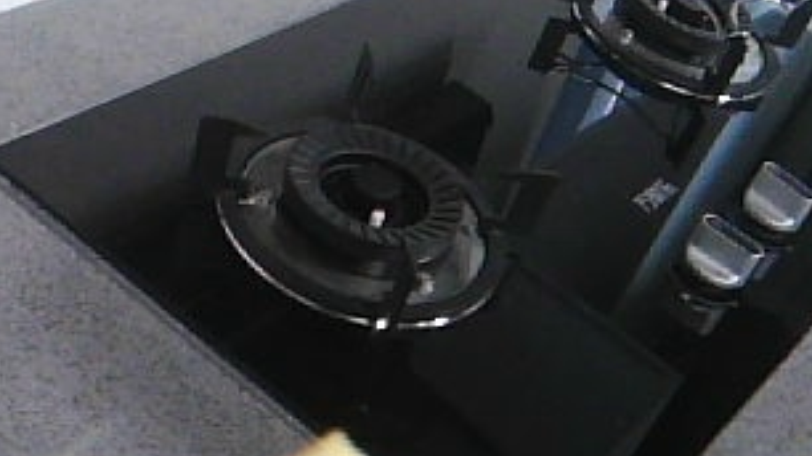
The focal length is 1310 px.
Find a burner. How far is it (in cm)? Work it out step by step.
Position in the image: (351, 218)
Endpoints: (243, 165), (492, 289)
Apparent size = sqrt((492 - 243)^2 + (289 - 165)^2) = 278 px
True size: about 16.2 cm
Distance = focal length * true size / apparent size = 1310 * 16.2 / 278 = 76.3 cm
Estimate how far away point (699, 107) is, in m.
1.006
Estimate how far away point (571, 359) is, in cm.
75.9
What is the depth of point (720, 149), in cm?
97.4
